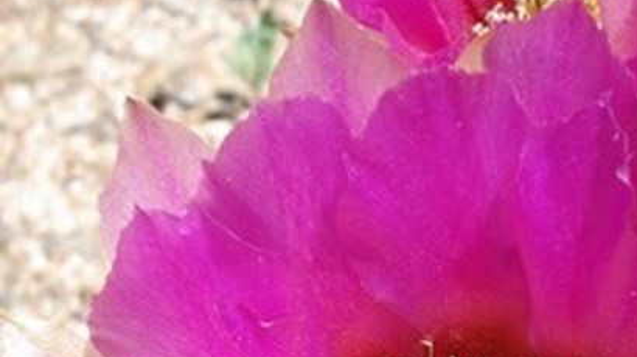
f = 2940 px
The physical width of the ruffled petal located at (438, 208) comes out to 0.6 inches.
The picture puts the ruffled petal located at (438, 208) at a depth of 11.2 inches.
